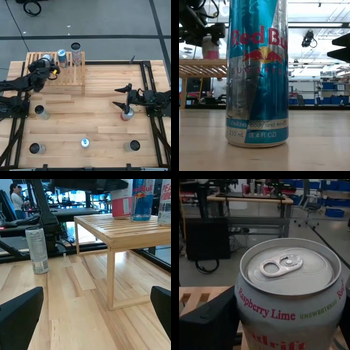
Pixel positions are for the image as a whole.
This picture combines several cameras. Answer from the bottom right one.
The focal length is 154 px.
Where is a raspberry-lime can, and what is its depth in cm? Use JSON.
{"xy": [288, 297], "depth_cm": 7.0}
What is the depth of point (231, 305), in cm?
7.9
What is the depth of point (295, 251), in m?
0.095
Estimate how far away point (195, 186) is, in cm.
248.2
